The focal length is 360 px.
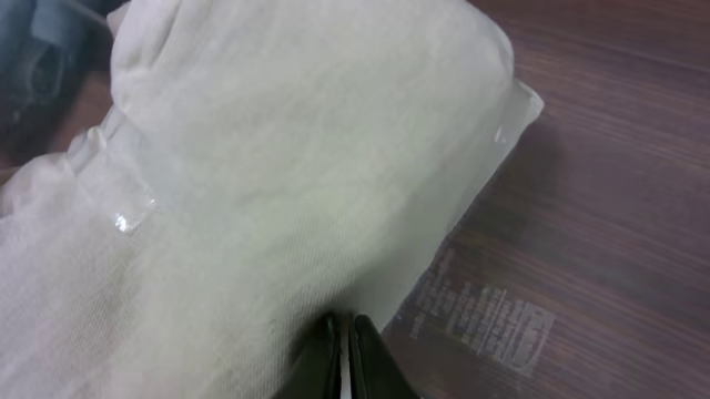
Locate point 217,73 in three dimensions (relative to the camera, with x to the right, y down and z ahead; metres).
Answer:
(-0.037, -0.034, 0.098)

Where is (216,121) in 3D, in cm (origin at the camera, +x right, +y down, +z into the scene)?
(-3.6, -2.0, 9.5)

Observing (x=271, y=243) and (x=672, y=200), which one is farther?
(x=672, y=200)

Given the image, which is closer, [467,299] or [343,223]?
[343,223]

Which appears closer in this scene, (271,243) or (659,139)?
(271,243)

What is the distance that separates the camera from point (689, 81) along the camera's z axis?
0.141 m

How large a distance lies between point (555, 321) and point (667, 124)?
9.0 centimetres

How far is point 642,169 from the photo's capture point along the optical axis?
0.140m

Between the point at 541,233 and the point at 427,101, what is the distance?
0.278 ft

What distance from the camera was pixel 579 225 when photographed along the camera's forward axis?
0.142 m

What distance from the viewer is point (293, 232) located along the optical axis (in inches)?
3.48

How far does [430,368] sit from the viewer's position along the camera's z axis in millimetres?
145

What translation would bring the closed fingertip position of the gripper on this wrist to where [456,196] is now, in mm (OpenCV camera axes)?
(31, -35, 11)

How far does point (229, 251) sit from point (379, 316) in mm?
49

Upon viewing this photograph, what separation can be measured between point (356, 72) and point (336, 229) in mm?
41

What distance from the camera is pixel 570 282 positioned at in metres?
0.139

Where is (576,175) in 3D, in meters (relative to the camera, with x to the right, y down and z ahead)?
(0.091, -0.009, 0.145)

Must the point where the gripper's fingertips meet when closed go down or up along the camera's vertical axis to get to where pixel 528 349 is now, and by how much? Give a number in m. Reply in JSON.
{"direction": "down", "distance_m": 0.024}

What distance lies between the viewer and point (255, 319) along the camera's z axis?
85mm

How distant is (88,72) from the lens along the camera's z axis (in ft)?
0.723

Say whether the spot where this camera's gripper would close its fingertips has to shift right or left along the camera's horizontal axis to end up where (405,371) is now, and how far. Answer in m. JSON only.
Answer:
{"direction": "right", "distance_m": 0.022}

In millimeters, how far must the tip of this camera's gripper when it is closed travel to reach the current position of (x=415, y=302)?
63

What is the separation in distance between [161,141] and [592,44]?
6.74 inches

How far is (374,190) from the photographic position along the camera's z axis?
0.295ft

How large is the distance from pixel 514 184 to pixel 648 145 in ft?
0.172
